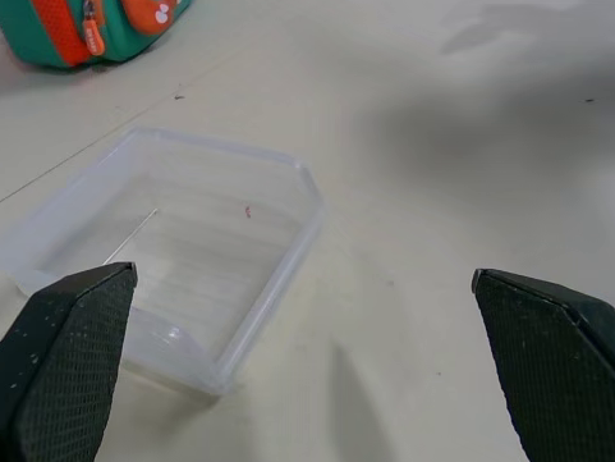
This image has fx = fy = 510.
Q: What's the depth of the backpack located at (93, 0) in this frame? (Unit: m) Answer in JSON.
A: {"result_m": 0.360}
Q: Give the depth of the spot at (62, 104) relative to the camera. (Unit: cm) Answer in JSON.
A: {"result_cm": 36.1}
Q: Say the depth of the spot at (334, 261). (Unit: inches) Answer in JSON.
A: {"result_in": 8.7}
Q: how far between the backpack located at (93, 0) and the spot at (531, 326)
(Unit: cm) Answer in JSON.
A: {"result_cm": 38.3}
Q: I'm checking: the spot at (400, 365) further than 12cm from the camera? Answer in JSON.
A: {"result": true}
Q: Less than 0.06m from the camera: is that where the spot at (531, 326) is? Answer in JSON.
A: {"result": false}
